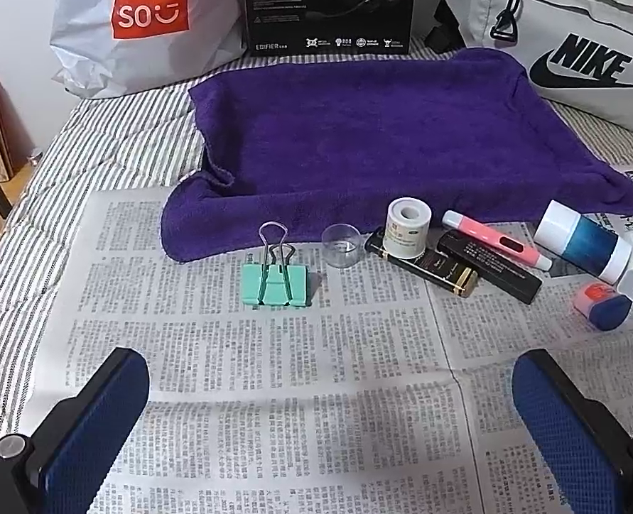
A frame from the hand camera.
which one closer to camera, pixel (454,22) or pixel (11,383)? pixel (11,383)
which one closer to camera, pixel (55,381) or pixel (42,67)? pixel (55,381)
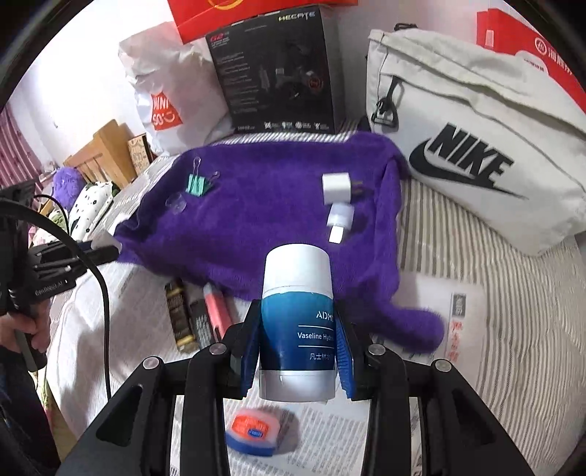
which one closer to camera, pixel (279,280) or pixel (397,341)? pixel (279,280)
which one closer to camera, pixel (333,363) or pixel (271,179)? pixel (333,363)
